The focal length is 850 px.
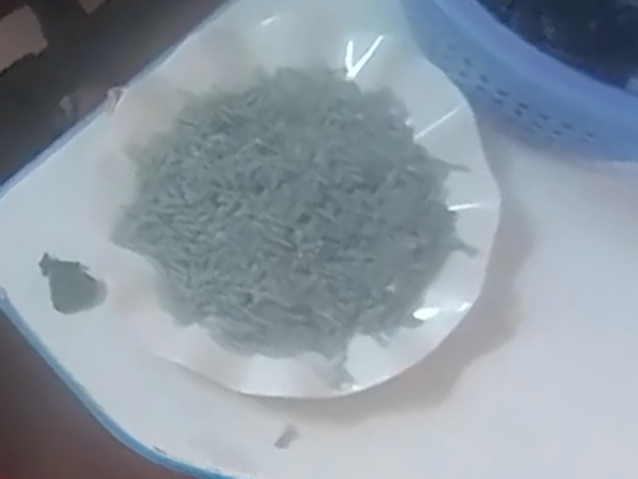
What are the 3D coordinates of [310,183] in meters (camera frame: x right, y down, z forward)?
(-0.005, -0.025, 0.390)

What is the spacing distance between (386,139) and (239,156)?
0.071 metres

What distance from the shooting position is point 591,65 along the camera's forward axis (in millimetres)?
459

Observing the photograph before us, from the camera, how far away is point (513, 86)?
402 mm

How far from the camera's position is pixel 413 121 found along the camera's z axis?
43.3 cm

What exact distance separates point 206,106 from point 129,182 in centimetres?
5.6

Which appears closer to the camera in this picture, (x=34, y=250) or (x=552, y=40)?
(x=34, y=250)

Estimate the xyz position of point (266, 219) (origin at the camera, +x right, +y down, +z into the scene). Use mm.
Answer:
(-24, -9, 386)

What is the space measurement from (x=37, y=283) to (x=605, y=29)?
1.018ft

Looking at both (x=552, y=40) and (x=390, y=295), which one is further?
(x=552, y=40)

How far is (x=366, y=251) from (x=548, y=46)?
0.147 m

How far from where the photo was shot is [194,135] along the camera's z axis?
0.408 m

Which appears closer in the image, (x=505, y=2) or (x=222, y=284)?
(x=222, y=284)

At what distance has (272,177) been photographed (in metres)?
0.391

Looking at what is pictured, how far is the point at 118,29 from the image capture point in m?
0.645

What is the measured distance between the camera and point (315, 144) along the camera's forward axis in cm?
39.9

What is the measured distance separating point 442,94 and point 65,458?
2.393ft

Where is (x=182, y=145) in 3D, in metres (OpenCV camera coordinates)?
(-0.065, -0.044, 0.404)

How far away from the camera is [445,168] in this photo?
42.8cm

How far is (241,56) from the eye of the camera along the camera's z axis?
435 mm
